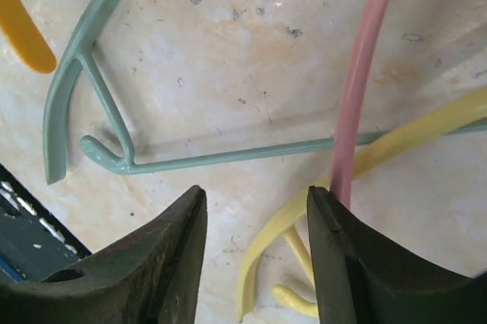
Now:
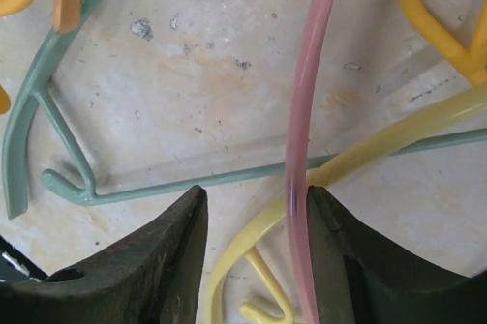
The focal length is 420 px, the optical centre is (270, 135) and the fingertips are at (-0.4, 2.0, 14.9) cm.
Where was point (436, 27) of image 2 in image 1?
out of view
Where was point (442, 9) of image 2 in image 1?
out of view
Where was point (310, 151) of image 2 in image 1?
[361, 127]
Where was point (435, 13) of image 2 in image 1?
out of view
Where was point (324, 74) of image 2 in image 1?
[382, 45]
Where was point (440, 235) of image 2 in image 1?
out of view
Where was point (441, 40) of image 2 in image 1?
out of view
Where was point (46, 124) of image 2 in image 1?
[89, 89]
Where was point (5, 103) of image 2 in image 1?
[49, 62]
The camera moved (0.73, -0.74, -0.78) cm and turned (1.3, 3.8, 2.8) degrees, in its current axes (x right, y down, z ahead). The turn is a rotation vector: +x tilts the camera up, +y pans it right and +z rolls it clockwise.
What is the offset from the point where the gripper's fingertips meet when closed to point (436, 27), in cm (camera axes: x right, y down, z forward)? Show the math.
Same point in image 1: out of view, so can't triangulate
Depth ≈ 13.9 cm
Right of the camera = (x - centre x) × depth / focal length = (436 - 270) × 13.9 / 420 = 5.5 cm
Down from the camera = (y - centre y) × depth / focal length = (27 - 135) × 13.9 / 420 = -3.6 cm
Offset = (right, down, depth) - fingertips = (5.5, -3.6, 13.9) - (-0.4, 2.0, 14.9) = (5.9, -5.6, -1.0) cm
Between the fingers? no
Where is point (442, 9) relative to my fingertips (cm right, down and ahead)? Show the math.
Same point in image 1: out of view, so can't triangulate
Depth ≈ 14.4 cm
Right of the camera = (x - centre x) × depth / focal length = (442 - 270) × 14.4 / 420 = 5.9 cm
Down from the camera = (y - centre y) × depth / focal length = (9 - 135) × 14.4 / 420 = -4.3 cm
Offset = (right, down, depth) - fingertips = (5.9, -4.3, 14.4) - (-0.4, 2.0, 14.9) = (6.3, -6.3, -0.5) cm
Between the fingers? no
